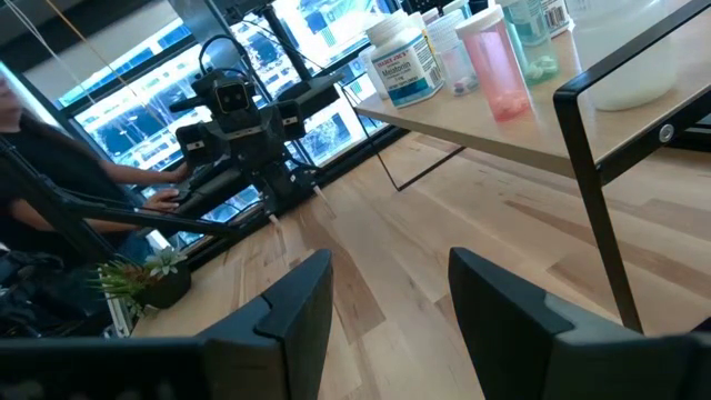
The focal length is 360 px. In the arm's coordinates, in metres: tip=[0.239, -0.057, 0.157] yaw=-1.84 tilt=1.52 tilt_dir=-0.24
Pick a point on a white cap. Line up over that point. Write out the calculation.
White cap: pixel (490, 16)
Where the gripper would land: below the picture
Offset right in the picture ≈ 0.085 m
Offset up in the picture ≈ 0.121 m
Picture right, in the arm's axes = (cos(yaw), sin(yaw)) = (cos(-1.84), sin(-1.84)) = (-0.266, -0.964)
Picture up, in the arm's axes = (-sin(yaw), cos(yaw)) = (0.964, -0.266)
Move = offset right × picture right + offset up × picture up = 0.085 × (-0.266, -0.964) + 0.121 × (0.964, -0.266) = (0.094, -0.114) m
Goal = tip + move = (0.239, -0.057) + (0.094, -0.114) = (0.333, -0.171) m
Length of the move = √(0.094² + (-0.114)²) = 0.148 m
Lined up to begin with (within 0.02 m)? 0.148 ≥ 0.02, so no
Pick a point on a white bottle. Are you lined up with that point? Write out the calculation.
White bottle: pixel (611, 21)
Where the gripper would land: below the picture
Offset right in the picture ≈ 0.118 m
Offset up in the picture ≈ 0.080 m
Picture right, in the arm's axes = (cos(yaw), sin(yaw)) = (cos(-1.84), sin(-1.84)) = (-0.266, -0.964)
Picture up, in the arm's axes = (-sin(yaw), cos(yaw)) = (0.964, -0.266)
Move = offset right × picture right + offset up × picture up = 0.118 × (-0.266, -0.964) + 0.080 × (0.964, -0.266) = (0.046, -0.135) m
Goal = tip + move = (0.239, -0.057) + (0.046, -0.135) = (0.285, -0.192) m
Length of the move = √(0.046² + (-0.135)²) = 0.143 m
Lined up (within 0.02 m)? 0.143 ≥ 0.02, so no
